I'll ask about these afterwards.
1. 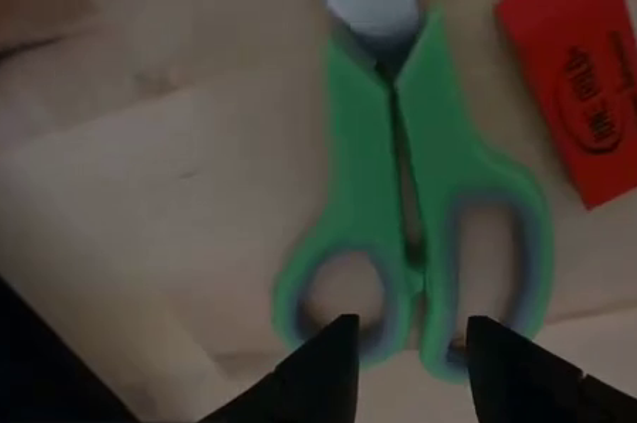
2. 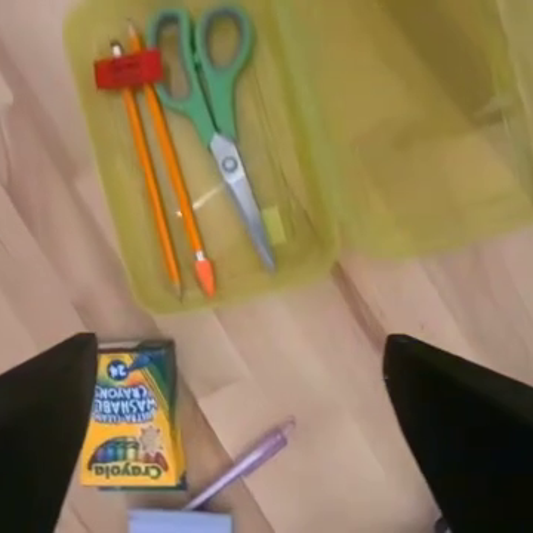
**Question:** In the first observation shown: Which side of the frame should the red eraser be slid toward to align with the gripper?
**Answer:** Left

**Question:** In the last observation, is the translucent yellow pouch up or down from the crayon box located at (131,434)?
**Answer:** Up

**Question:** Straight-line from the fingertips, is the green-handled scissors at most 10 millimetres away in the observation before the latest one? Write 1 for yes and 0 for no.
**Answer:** 0

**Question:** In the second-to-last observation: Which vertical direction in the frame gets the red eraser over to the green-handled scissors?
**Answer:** Down

